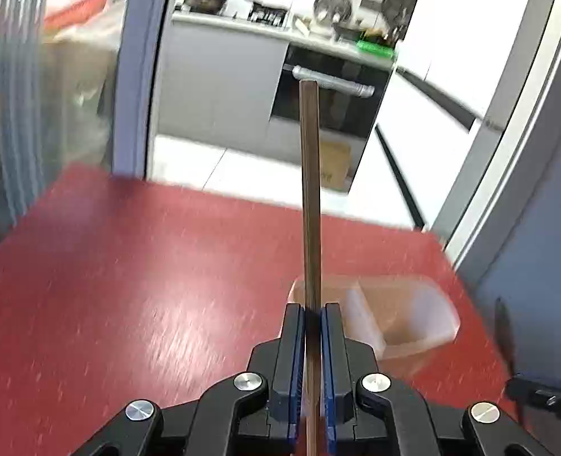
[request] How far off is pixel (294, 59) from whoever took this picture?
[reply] 1.786m
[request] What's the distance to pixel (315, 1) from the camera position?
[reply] 1.990m
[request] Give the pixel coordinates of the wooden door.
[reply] wooden door not visible
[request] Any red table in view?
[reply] yes
